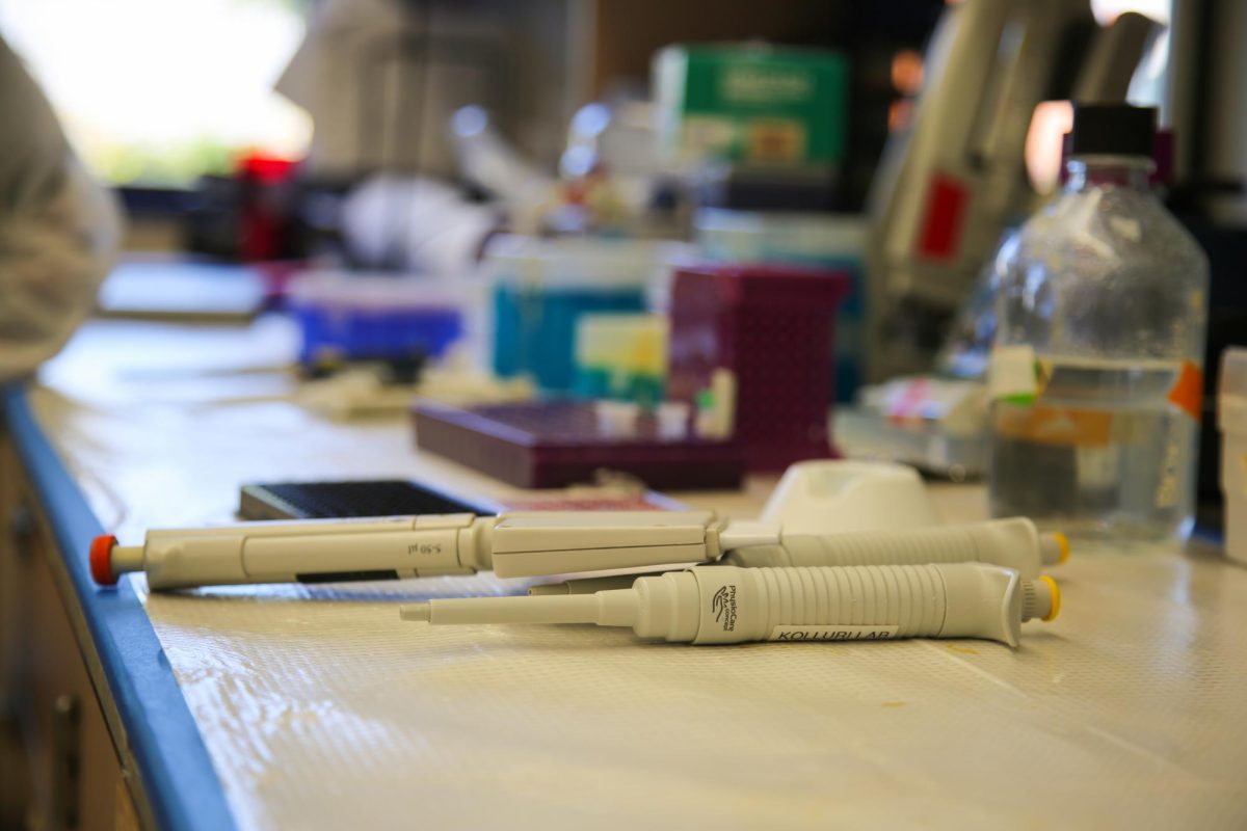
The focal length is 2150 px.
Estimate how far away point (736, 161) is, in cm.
169.2
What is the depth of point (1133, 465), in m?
1.017
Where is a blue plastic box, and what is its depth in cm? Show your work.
Location: (561, 298)
Edge pixels: (494, 343), (666, 243)
Apparent size = sqrt((666 - 494)**2 + (343 - 243)**2) = 199 px
Actual size ~ 14.2 cm
Depth = focal length * actual size / apparent size = 2150 * 14.2 / 199 = 153.4 cm
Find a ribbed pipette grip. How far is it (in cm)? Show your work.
Location: (906, 548)
Edge pixels: (724, 558), (1036, 543)
Apparent size = sqrt((1036 - 724)**2 + (558 - 543)**2) = 312 px
Actual size ~ 13.0 cm
Depth = focal length * actual size / apparent size = 2150 * 13.0 / 312 = 89.6 cm
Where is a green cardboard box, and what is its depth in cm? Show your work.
Location: (750, 104)
Edge pixels: (659, 96), (846, 111)
Apparent size = sqrt((846 - 659)**2 + (111 - 96)**2) = 188 px
Actual size ~ 14.9 cm
Depth = focal length * actual size / apparent size = 2150 * 14.9 / 188 = 170.4 cm
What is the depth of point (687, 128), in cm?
172.1
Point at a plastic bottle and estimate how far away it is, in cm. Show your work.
Location: (1102, 348)
Edge pixels: (1090, 538), (1112, 105)
Apparent size = sqrt((1112 - 1090)**2 + (538 - 105)**2) = 434 px
Actual size ~ 20.6 cm
Depth = focal length * actual size / apparent size = 2150 * 20.6 / 434 = 102.1 cm
